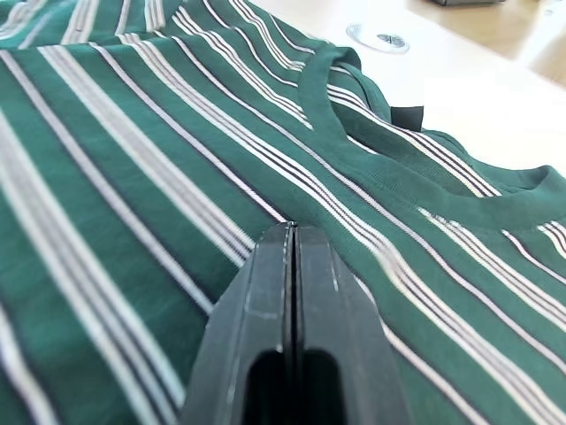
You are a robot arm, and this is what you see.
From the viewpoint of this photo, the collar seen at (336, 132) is 14.9 cm away.
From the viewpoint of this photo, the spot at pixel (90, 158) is 10.9 cm away.
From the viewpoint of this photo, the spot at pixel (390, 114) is 16.6 cm away.
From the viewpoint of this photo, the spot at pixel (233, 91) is 15.5 cm away.
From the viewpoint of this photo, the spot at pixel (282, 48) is 19.5 cm away.
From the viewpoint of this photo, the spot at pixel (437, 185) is 13.5 cm away.
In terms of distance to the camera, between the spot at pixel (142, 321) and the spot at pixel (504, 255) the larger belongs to the spot at pixel (504, 255).
